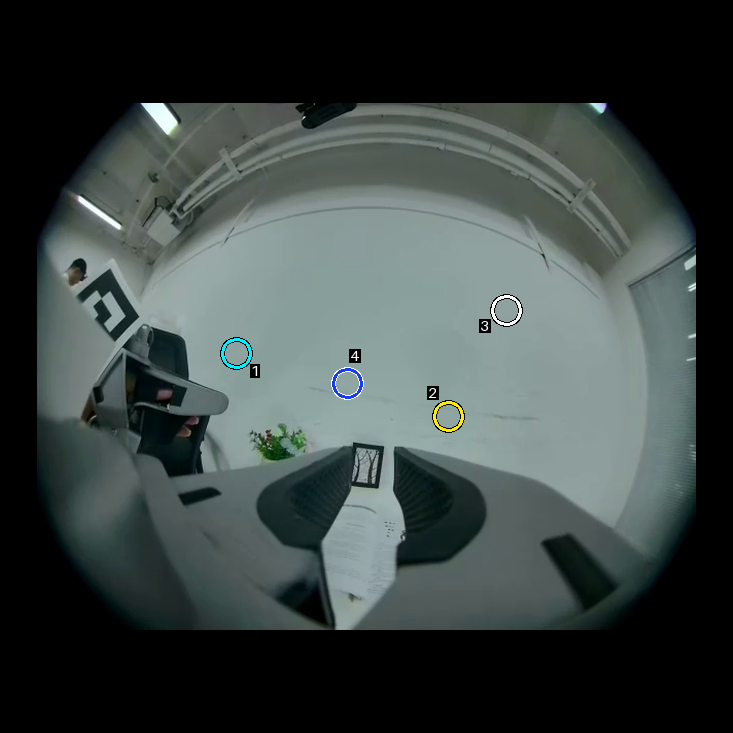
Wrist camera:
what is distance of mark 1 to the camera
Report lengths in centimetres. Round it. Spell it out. Sixty-five centimetres.
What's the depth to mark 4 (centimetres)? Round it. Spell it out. Fifty-seven centimetres.
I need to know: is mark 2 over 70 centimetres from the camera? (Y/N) N.
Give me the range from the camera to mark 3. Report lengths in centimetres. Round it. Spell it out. Fifty-five centimetres.
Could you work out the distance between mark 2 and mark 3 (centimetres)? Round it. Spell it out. Fifty-six centimetres.
